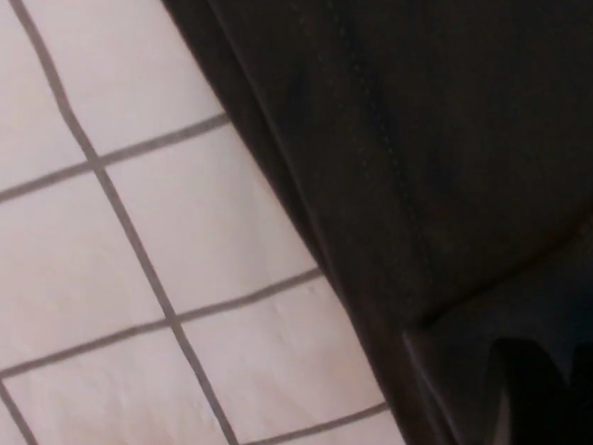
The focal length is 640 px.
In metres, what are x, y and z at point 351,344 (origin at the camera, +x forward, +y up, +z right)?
(0.158, -0.030, 0.014)

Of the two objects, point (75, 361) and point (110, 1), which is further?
point (75, 361)

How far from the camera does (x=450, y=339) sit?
14.9 centimetres

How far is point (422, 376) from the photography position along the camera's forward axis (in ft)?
0.51

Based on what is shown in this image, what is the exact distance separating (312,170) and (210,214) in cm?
2.6

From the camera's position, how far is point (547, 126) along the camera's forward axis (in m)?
0.14

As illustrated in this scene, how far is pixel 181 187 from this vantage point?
14.6 centimetres

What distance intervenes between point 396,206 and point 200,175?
0.04 metres

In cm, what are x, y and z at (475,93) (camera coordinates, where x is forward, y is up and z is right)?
(13.5, 2.7, 3.8)

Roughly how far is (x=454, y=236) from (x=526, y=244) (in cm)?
1.7

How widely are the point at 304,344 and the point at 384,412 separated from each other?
0.03m

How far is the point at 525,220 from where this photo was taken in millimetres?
144

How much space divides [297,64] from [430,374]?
0.08 meters

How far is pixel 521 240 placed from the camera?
0.479ft

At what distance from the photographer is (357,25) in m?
0.13

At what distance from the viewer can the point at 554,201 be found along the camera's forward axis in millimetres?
142

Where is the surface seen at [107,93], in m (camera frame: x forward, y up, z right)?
(0.139, 0.028, -0.041)

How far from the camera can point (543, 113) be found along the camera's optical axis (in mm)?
137

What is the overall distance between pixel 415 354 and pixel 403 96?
0.06 meters

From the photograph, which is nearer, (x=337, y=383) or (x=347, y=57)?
(x=347, y=57)

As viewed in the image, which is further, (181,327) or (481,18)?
(181,327)
